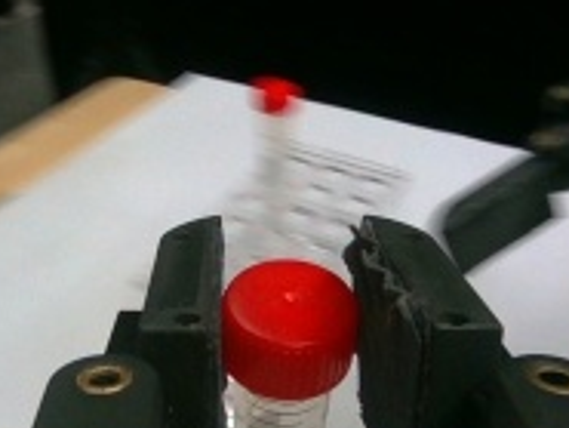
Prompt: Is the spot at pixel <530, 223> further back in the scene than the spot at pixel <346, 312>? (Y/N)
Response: Y

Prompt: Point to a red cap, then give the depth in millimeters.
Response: <287, 331>, 89 mm

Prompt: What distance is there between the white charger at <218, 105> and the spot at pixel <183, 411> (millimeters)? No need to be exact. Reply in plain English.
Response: There isn't a white charger in this view.

